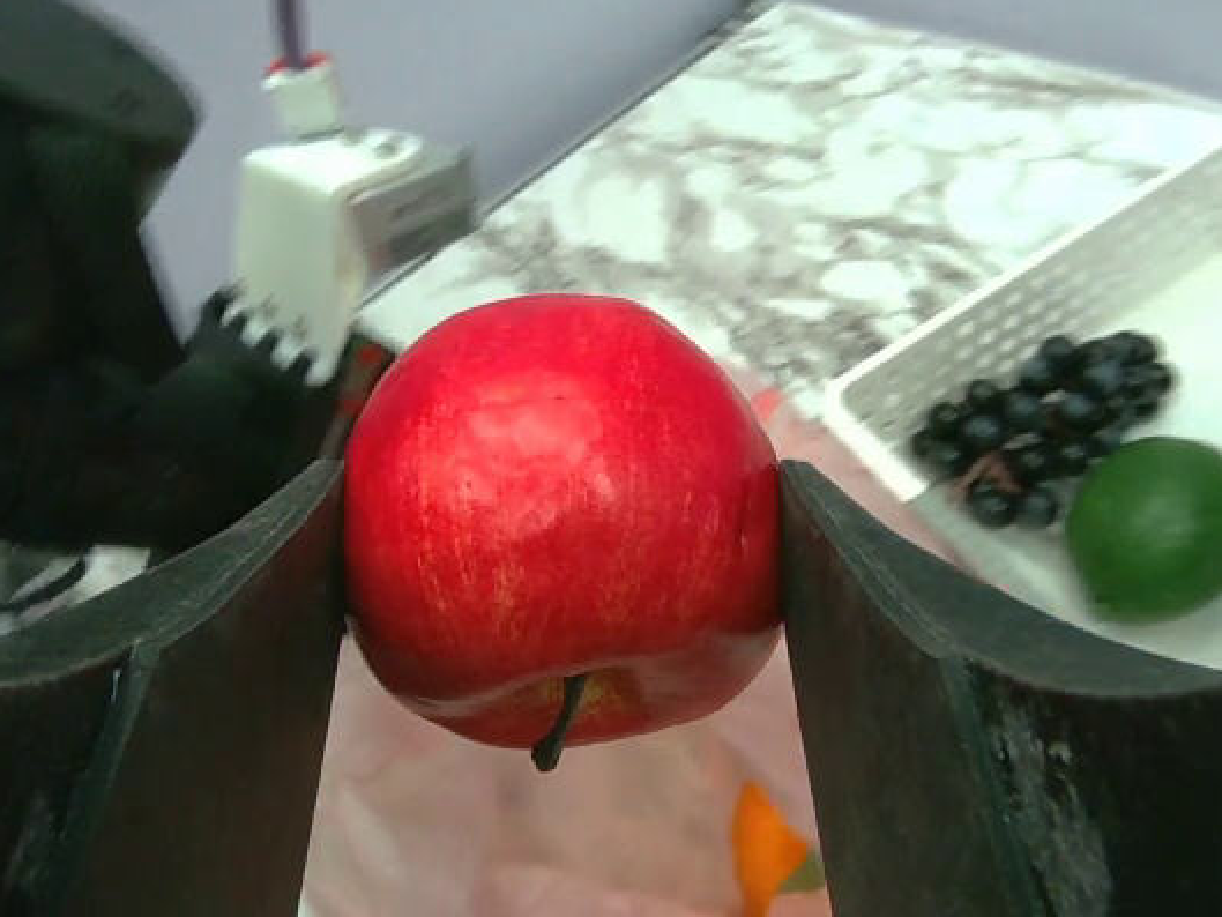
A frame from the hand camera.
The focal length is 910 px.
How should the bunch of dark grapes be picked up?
Gently, without squeezing hard
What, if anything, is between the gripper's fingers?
The gripper is holding a shiny red apple.
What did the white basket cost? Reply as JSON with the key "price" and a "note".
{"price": null, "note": "The price can't be told from the photo."}
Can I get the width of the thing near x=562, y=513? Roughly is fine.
Approx. 6cm.
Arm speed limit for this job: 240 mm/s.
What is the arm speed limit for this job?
240 mm/s
